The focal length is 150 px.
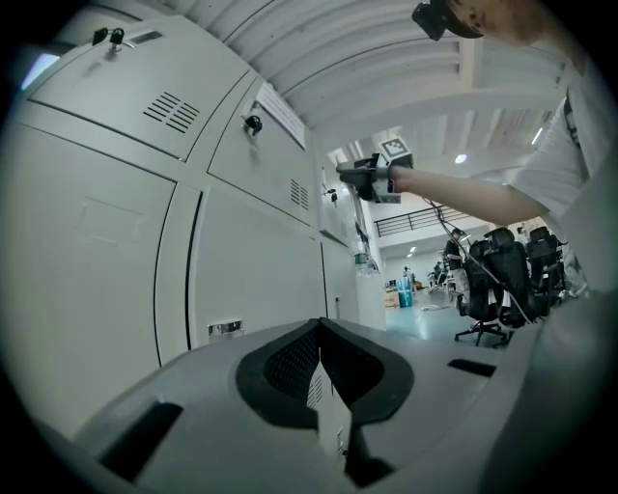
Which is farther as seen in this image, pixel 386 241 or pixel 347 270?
pixel 386 241

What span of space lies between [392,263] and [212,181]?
6.019 m

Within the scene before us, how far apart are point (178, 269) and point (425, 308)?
4.391 meters

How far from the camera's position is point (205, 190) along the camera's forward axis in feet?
0.485

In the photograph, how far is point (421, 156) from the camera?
3871 millimetres

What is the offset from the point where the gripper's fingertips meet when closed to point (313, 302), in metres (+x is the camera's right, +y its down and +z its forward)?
(-0.007, 0.062, 0.185)

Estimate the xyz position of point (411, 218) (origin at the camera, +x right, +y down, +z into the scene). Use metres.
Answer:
(3.865, -1.137, 5.040)

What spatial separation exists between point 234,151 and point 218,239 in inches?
5.90

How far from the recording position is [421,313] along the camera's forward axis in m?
2.704

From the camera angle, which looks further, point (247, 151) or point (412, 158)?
point (412, 158)

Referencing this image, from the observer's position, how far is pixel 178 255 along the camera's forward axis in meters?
0.113

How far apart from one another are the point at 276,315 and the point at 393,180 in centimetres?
38.5

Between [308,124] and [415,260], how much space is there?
18.448 feet

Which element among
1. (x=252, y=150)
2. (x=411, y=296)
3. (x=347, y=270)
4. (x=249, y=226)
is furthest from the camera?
(x=411, y=296)

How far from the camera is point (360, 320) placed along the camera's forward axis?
574 mm

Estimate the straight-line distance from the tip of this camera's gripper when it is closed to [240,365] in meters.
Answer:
0.071

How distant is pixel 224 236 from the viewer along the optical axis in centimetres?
16.1

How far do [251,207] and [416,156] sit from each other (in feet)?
19.912

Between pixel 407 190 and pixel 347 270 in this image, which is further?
pixel 347 270

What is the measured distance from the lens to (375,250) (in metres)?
5.060

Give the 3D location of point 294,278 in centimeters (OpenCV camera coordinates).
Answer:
(-3.3, 5.6, 26.1)

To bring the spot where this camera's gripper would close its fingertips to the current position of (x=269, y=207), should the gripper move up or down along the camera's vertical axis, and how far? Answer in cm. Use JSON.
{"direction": "up", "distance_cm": 12.2}

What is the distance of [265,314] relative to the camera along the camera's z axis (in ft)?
0.609

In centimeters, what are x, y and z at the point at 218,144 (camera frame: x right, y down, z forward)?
(-14.0, -15.4, 16.8)

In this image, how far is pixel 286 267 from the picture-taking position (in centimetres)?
24.7

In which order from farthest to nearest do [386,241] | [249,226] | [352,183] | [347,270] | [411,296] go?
[386,241] > [411,296] > [347,270] > [352,183] > [249,226]

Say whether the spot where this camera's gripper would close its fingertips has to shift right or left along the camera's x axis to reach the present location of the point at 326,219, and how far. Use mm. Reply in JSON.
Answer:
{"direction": "right", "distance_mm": 34}
